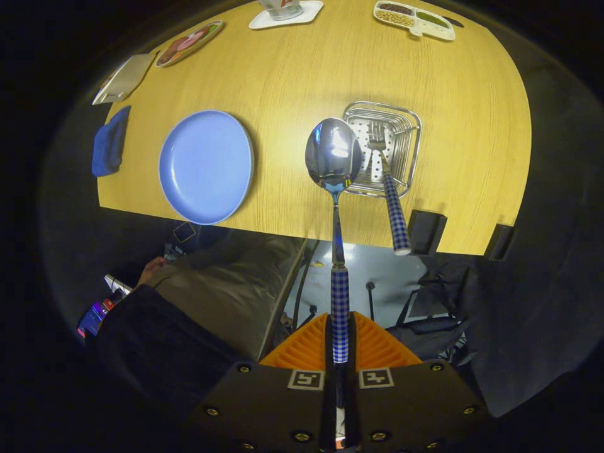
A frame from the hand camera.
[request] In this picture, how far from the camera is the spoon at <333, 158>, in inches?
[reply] The spoon at <333, 158> sits about 6.5 inches away.
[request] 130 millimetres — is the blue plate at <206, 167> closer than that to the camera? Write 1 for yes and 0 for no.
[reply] 0
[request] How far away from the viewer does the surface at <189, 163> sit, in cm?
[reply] 31.1 centimetres, roughly.
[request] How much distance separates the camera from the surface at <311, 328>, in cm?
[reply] Approximately 11.6 centimetres.
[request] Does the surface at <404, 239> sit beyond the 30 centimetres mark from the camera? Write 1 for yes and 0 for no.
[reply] 0
